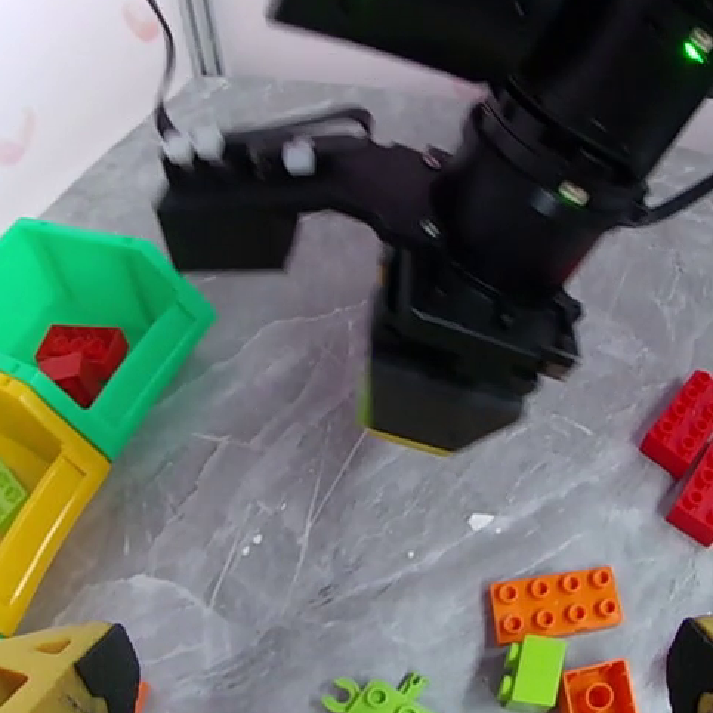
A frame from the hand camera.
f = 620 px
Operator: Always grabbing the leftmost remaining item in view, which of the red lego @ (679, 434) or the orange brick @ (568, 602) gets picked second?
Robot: The red lego
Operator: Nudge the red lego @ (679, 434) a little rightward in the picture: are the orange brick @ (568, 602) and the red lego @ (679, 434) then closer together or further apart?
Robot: Further apart
